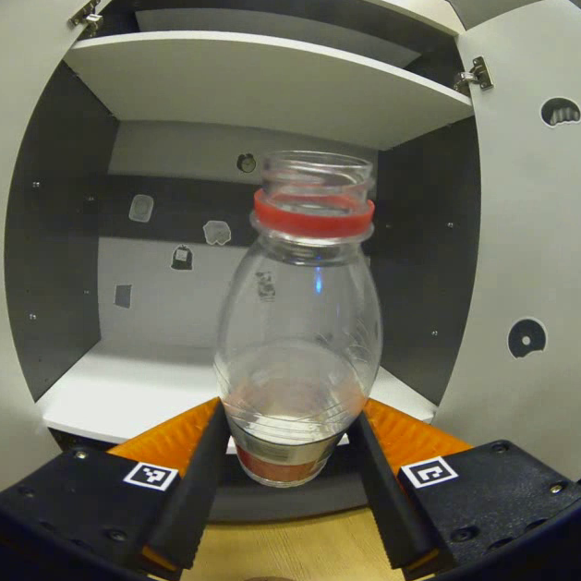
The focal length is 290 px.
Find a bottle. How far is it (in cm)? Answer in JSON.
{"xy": [299, 334], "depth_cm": 8.6}
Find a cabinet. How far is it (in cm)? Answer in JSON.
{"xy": [261, 85], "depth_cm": 31.9}
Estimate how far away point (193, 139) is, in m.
0.46
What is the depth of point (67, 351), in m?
0.31
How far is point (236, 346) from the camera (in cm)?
9.2
